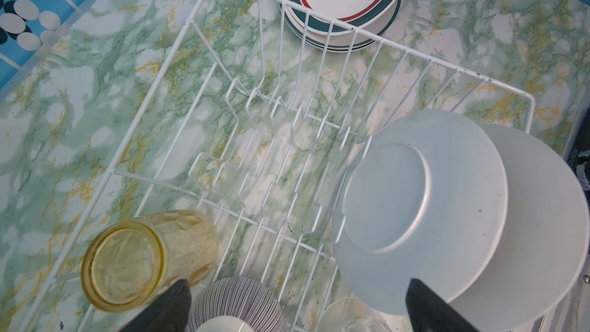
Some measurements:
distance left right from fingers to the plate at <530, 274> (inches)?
right by 6.0 inches
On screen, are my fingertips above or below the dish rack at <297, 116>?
below
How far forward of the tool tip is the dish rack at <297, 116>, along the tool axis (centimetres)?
24.6 centimetres
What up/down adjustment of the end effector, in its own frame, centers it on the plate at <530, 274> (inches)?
down by 1.5 inches
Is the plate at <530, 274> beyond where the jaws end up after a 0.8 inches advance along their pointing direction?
yep
